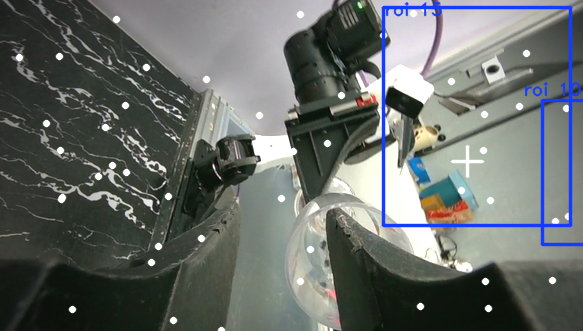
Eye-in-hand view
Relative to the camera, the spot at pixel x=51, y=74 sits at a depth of 461mm.
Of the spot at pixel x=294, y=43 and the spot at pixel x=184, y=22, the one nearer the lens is the spot at pixel x=294, y=43.
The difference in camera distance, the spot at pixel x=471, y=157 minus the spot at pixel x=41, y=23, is 2231mm.
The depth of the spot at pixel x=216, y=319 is 95mm.
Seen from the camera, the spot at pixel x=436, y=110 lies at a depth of 3172mm.
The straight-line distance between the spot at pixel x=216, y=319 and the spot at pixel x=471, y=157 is 3142mm.
